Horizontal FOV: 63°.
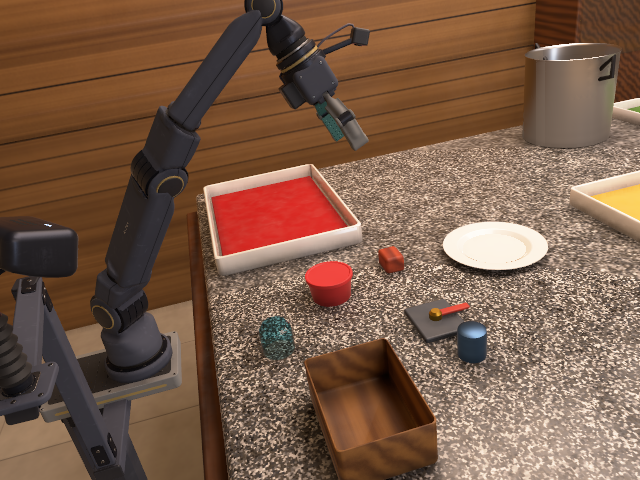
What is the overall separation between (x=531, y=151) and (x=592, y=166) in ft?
0.818

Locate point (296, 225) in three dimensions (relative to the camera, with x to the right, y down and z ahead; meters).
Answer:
(-0.073, -0.045, 1.618)

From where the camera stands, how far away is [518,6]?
2.926 metres

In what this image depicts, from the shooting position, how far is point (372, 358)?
985 millimetres

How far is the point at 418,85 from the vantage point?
2932mm

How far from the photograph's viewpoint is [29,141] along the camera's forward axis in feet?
8.386

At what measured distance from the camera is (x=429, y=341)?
1074 millimetres

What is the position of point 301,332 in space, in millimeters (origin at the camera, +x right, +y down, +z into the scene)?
(-41, 206, 1169)

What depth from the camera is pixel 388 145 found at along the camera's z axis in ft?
9.969

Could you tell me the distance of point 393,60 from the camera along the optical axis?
287.8 cm

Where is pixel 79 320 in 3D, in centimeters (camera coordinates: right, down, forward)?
(-138.4, 46.3, 301.5)

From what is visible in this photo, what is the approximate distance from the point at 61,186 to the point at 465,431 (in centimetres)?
246.5

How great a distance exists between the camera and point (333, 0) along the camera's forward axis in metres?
2.671

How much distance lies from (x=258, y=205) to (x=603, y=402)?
1211 millimetres

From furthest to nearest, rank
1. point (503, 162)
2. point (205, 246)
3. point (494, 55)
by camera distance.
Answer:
point (494, 55)
point (503, 162)
point (205, 246)

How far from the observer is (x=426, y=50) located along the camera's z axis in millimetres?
2900

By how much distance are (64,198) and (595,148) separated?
2.462 m

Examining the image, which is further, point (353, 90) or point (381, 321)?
point (353, 90)

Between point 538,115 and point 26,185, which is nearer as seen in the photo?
point 538,115

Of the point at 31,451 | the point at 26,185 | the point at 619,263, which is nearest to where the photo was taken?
the point at 619,263

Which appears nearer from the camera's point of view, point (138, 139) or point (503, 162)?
point (503, 162)

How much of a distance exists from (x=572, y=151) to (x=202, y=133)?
1.765 m

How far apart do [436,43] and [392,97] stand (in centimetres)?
37.9
